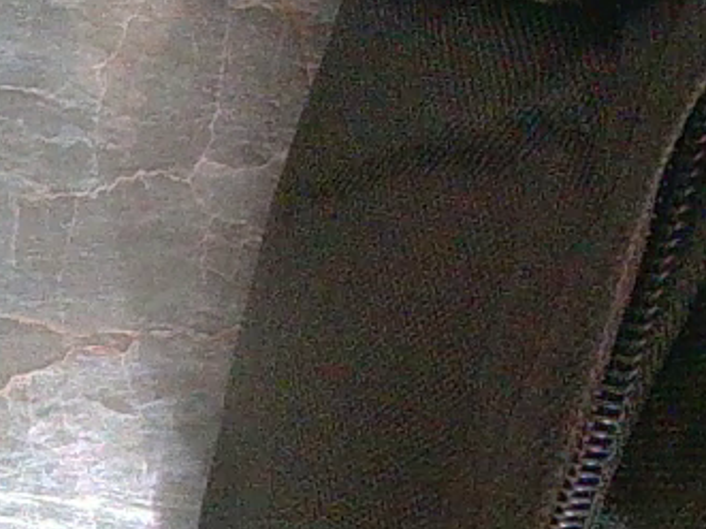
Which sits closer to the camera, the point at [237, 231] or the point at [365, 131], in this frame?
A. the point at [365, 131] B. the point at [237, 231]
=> A
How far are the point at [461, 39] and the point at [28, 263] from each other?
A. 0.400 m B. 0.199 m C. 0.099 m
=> C
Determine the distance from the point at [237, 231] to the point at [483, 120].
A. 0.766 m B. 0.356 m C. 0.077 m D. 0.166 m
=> C
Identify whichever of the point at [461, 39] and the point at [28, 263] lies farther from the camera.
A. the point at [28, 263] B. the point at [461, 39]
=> A
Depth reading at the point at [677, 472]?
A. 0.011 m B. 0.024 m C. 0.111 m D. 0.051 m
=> C
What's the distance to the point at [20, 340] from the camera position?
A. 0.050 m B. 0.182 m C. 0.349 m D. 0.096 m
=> B
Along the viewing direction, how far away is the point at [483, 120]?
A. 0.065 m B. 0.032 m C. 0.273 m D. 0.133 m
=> D
